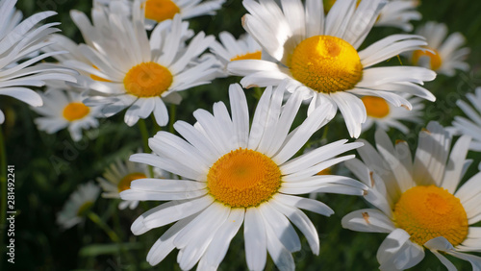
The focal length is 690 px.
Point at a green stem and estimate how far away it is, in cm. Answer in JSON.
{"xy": [145, 141], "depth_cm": 30.9}
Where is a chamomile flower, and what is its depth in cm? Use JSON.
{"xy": [65, 112], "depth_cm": 44.3}
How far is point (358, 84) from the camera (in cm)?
29.8
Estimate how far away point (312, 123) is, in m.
0.27
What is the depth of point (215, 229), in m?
0.26
